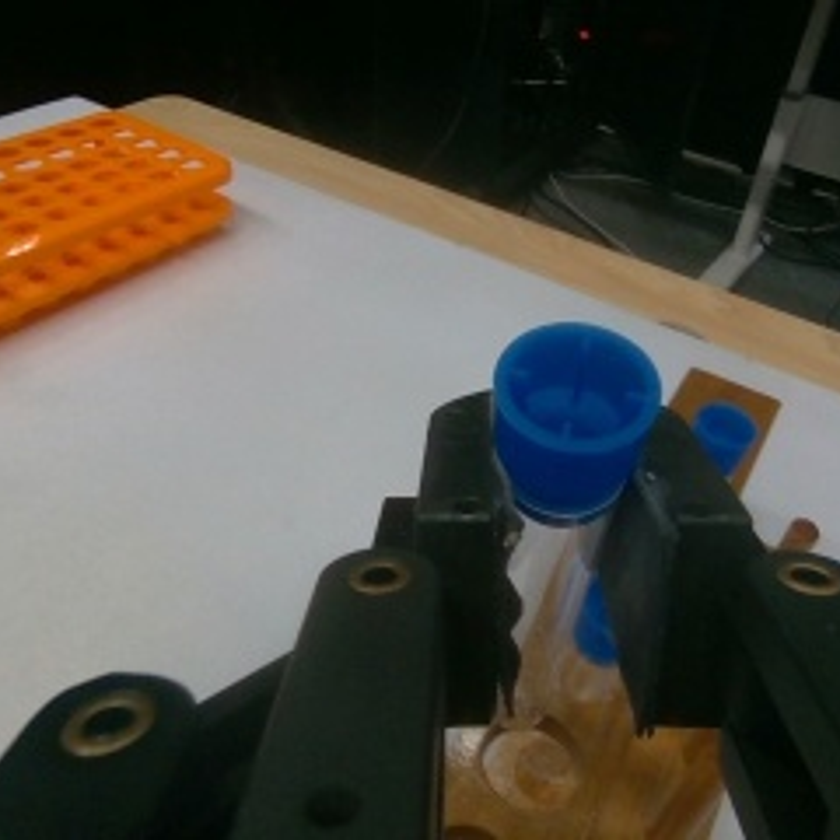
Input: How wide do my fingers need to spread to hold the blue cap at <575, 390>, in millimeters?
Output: Approx. 17 mm
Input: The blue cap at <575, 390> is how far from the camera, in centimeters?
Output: Approx. 8.8 cm
